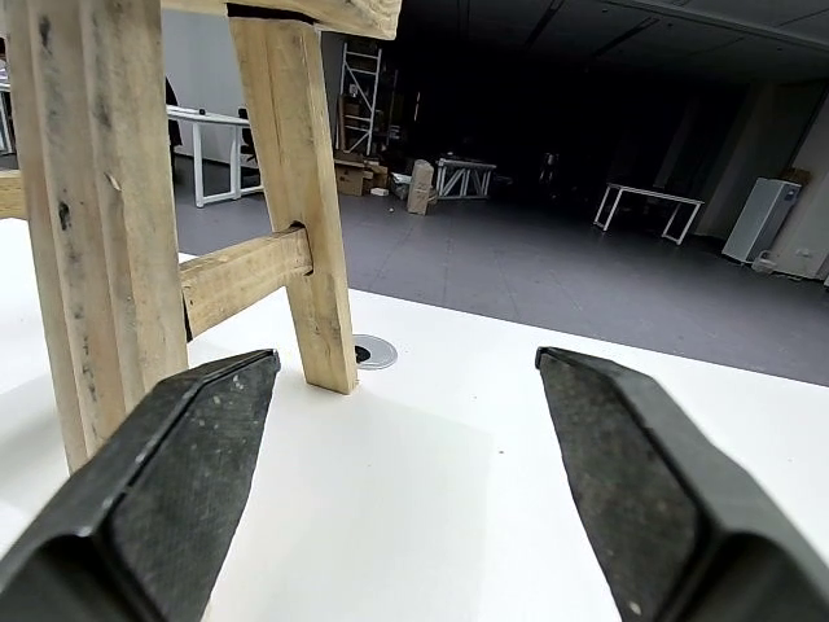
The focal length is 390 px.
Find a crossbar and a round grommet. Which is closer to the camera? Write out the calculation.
Crossbar: at (248, 275), depth: about 18.8 cm
Round grommet: at (373, 349), depth: about 34.2 cm
Depths: 18.8 < 34.2
Answer: crossbar
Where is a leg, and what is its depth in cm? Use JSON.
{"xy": [91, 220], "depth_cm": 11.6}
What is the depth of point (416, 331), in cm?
38.6
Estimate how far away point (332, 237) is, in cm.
23.0
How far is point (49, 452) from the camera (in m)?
0.200
